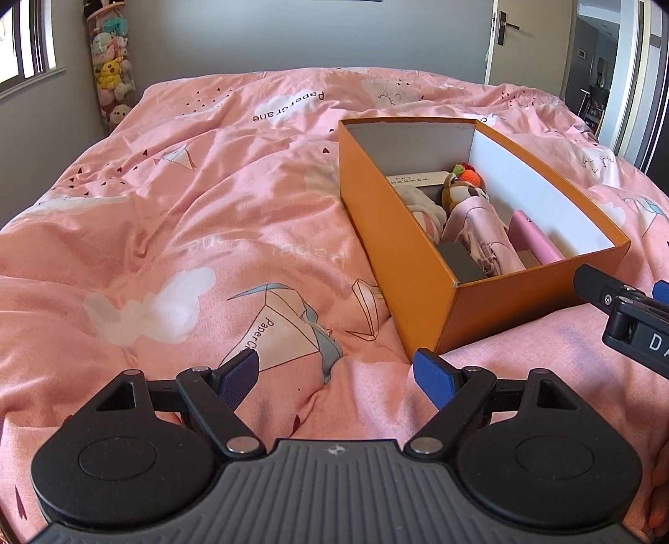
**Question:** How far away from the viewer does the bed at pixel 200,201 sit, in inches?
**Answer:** 15.0

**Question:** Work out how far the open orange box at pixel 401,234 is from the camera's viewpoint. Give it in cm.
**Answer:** 22.8

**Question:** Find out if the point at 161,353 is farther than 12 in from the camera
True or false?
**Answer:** False

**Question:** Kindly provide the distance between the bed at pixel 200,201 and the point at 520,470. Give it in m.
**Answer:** 0.424

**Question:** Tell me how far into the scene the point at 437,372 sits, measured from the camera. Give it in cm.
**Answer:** 11.2

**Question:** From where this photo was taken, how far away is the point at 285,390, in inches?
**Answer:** 7.7

